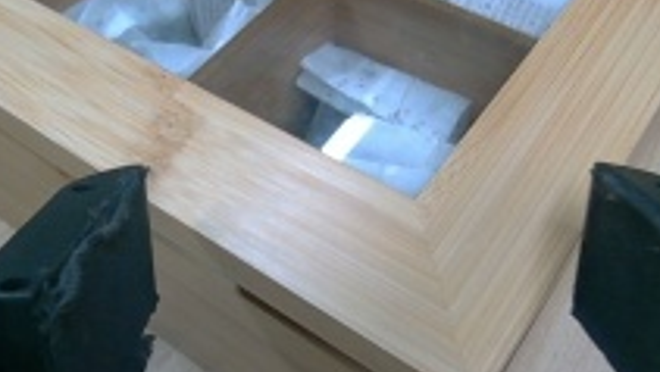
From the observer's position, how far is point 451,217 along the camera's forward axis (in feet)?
0.328

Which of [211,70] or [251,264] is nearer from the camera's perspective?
[251,264]

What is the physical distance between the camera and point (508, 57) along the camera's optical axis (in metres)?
0.151

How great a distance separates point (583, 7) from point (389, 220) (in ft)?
0.194

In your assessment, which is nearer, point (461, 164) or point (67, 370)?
point (67, 370)

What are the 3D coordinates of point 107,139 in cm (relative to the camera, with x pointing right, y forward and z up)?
(-3.8, 11.7, 0.8)

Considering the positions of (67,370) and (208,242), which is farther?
(208,242)

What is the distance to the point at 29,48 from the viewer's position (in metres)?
0.136

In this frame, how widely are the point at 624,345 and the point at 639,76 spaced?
0.051 metres

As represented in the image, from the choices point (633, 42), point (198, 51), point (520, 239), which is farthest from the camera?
point (198, 51)

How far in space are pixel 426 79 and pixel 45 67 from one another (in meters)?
0.085

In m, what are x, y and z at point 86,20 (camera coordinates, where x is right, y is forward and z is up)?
(-0.067, 0.188, 0.045)

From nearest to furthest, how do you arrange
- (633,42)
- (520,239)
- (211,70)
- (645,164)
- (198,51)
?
1. (520,239)
2. (633,42)
3. (211,70)
4. (198,51)
5. (645,164)

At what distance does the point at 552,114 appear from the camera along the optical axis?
110 mm

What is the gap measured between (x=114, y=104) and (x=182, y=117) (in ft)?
0.047

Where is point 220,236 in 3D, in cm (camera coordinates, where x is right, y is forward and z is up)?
(-1.6, 10.1, -0.8)

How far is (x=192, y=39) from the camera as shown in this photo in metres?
0.200

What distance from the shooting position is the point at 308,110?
17.2cm

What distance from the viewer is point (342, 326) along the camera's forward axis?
9.3cm

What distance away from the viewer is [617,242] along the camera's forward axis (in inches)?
3.31

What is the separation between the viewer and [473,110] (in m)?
0.163

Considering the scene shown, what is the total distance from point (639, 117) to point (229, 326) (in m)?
0.086

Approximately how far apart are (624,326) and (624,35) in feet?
0.195
